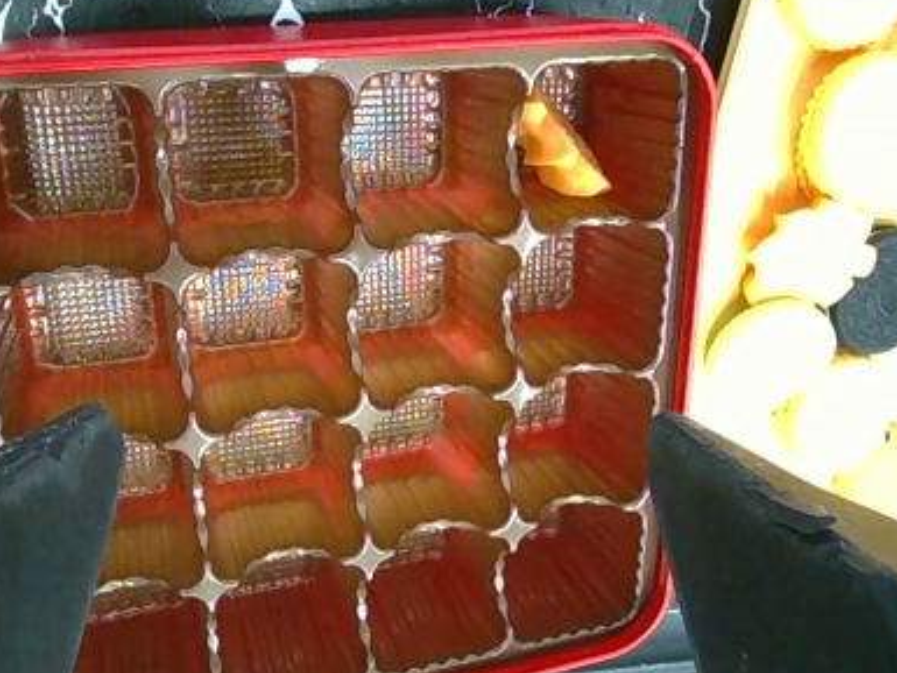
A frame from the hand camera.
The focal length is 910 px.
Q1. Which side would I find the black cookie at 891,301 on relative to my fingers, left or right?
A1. right

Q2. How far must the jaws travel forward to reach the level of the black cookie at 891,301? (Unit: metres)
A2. 0.127

